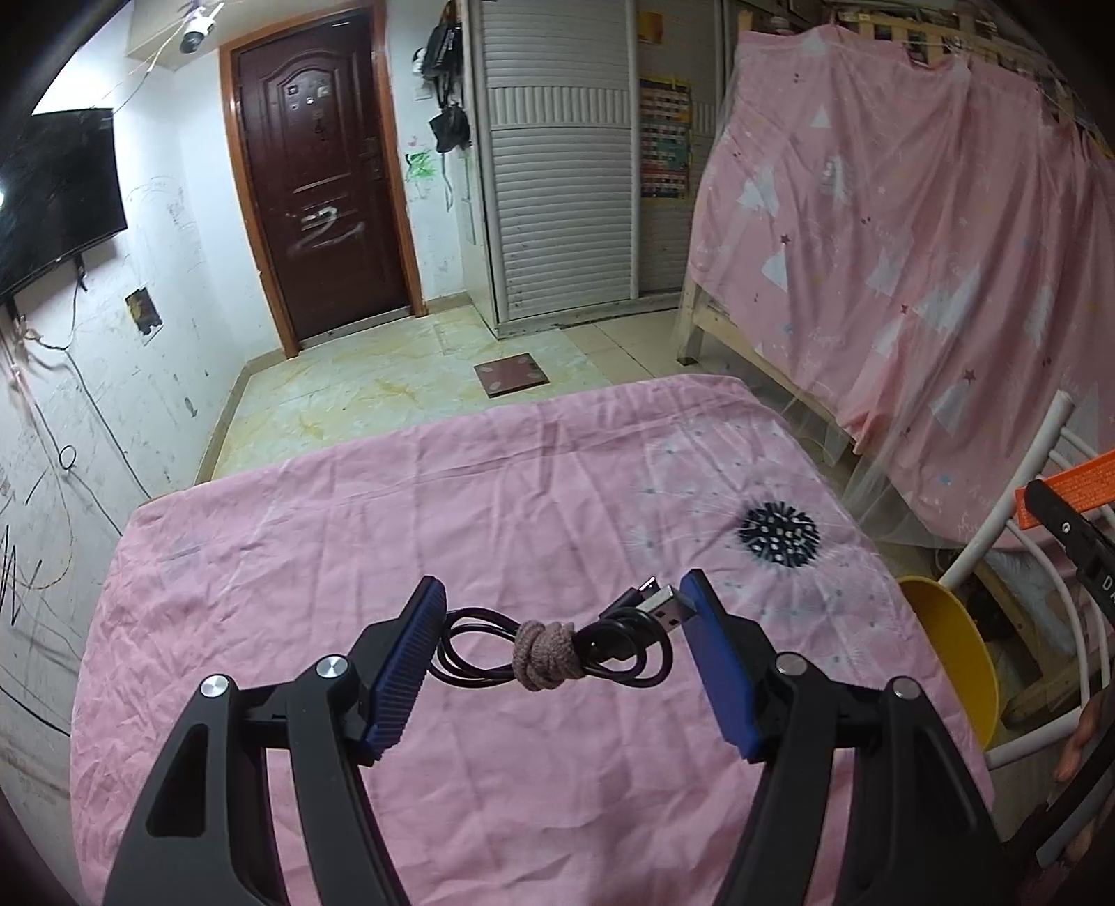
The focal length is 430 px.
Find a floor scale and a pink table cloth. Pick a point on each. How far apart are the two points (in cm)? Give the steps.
Floor scale: pixel (513, 373), depth: about 179.4 cm
Pink table cloth: pixel (419, 502), depth: about 25.7 cm
Offset in the image plane: about 46.5 cm
Depth offset = 179.4 - 25.7 = 153.7 cm
Distance = sqrt(offset in the image plane^2 + depth offset^2) = sqrt(46.5^2 + 153.7^2) = 160.6 cm
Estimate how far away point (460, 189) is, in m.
1.690
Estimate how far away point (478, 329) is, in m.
2.145
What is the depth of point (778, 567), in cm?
21.2
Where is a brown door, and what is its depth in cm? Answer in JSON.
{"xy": [321, 175], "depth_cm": 163.1}
